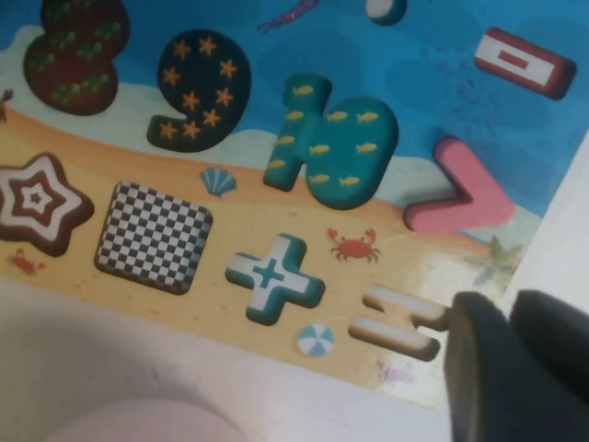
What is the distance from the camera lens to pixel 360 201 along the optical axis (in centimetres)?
19.4

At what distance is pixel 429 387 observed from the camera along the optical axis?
217 millimetres

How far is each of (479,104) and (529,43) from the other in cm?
2.4

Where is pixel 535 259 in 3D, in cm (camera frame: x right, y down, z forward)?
(9.1, 1.2, 20.7)

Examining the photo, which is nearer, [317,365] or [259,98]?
[259,98]

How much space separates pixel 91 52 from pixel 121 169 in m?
0.04

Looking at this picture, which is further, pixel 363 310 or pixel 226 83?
pixel 363 310

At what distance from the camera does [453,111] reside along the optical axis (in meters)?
0.19

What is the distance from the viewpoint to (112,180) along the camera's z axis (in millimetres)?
190

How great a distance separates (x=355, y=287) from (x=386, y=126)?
5.9 centimetres

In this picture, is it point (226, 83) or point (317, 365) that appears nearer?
point (226, 83)

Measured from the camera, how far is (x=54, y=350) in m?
0.21

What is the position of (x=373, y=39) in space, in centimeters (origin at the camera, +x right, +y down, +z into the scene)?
(2.8, -6.0, 17.9)

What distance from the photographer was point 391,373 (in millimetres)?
215

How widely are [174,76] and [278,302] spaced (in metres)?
0.09

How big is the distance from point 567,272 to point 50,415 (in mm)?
205

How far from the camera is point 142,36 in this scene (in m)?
0.18

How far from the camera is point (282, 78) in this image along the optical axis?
18.1 cm

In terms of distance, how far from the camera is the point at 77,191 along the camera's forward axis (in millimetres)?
191

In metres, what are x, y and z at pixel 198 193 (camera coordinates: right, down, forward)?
(-0.031, -0.012, 0.192)

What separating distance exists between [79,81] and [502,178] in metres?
0.14
